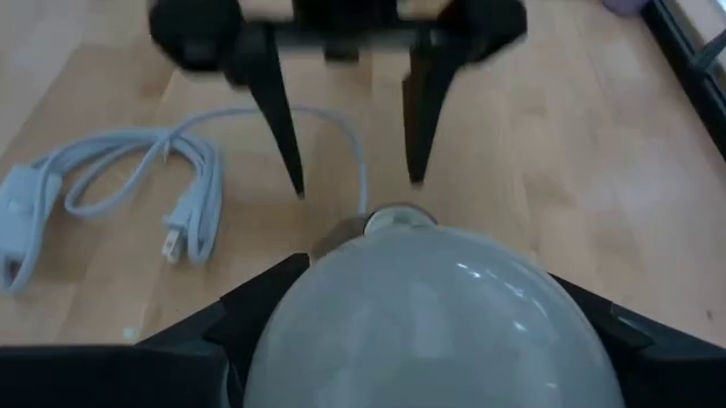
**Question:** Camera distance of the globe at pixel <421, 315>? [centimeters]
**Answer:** The camera is 6.1 centimeters from the globe at pixel <421, 315>.

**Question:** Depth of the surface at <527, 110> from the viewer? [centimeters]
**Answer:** About 35.7 centimeters from the camera.

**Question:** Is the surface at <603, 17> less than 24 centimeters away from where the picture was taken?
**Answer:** No

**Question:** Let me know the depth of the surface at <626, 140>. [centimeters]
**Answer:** Approximately 35.2 centimeters.

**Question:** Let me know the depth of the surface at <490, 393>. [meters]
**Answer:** 0.056 meters.

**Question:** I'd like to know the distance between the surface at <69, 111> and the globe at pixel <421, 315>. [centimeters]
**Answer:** roughly 34.0 centimeters

